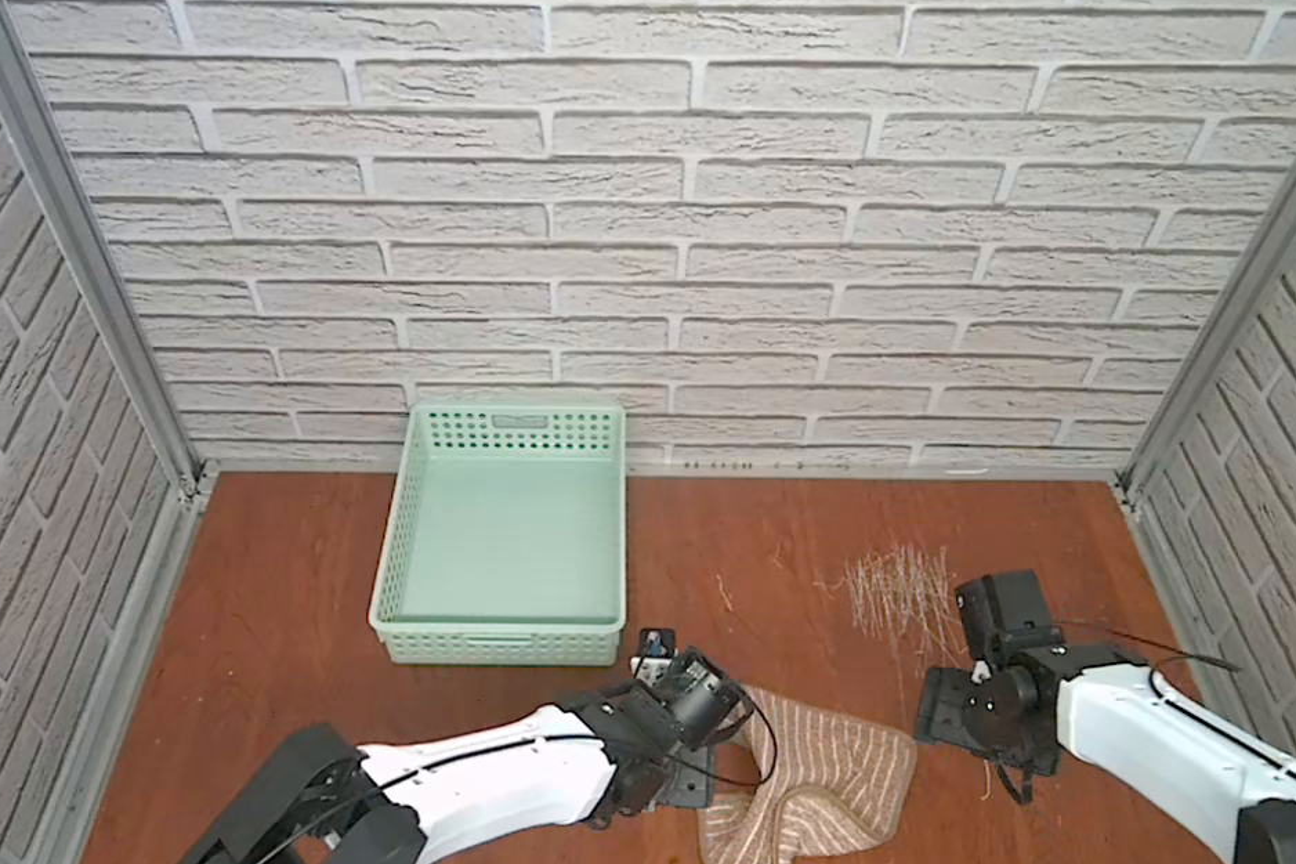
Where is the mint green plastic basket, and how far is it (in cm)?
(509, 535), 117.4 cm
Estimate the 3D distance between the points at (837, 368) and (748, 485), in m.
0.17
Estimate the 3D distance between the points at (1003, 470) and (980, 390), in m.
0.13
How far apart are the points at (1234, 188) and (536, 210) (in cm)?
68.6
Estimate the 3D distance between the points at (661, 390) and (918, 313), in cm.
29.9
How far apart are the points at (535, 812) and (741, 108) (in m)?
0.68
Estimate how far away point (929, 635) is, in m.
1.08
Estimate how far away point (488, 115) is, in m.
0.93
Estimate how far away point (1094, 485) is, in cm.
124.0
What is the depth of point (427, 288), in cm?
107.2
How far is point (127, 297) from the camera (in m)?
1.08
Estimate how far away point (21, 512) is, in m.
0.93
